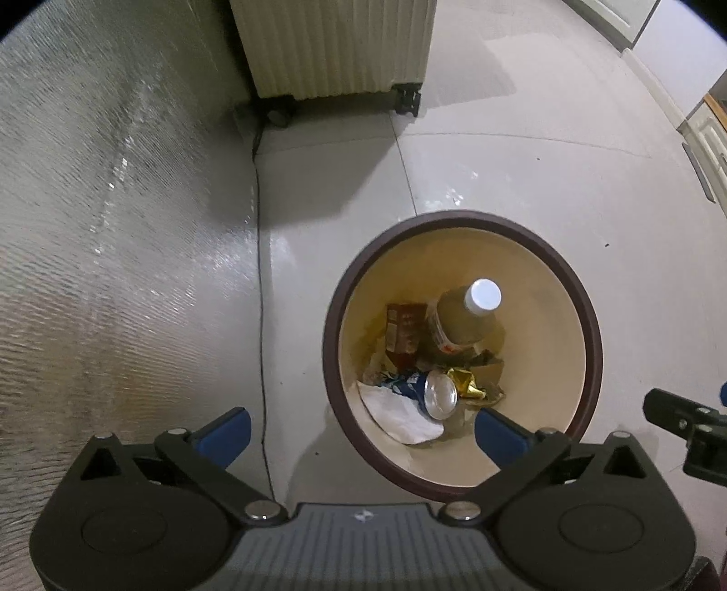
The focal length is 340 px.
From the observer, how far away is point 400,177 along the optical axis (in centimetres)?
58.1

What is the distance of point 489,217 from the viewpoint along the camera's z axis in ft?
0.90

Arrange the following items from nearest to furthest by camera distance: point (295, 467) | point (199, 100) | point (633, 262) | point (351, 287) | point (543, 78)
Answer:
point (351, 287) < point (199, 100) < point (295, 467) < point (633, 262) < point (543, 78)

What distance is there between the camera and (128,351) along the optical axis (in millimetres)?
176

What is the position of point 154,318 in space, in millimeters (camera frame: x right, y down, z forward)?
(-150, -10, 212)

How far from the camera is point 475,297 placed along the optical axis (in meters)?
0.30

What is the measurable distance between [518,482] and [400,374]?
0.35m

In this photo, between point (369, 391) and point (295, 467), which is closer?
point (369, 391)

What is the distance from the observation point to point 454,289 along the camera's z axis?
1.167ft

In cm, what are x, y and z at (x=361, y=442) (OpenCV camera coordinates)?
(-0.1, 8.1, 24.0)

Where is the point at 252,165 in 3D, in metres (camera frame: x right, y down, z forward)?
(-0.194, -0.293, 0.524)

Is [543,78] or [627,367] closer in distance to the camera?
[627,367]

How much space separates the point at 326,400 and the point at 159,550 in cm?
46.3

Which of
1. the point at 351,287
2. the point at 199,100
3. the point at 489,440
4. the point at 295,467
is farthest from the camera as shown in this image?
the point at 295,467

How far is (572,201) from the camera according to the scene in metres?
0.57

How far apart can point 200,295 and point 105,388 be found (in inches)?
6.31

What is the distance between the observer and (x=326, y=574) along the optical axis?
0.143 ft

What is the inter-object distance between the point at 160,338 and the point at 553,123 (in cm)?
90.7

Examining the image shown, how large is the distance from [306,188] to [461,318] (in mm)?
405

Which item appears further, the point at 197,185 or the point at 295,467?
the point at 295,467

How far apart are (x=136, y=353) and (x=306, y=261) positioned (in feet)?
1.27

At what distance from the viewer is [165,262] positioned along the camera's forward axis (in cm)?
23.3

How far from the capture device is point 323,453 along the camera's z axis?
48.4 centimetres
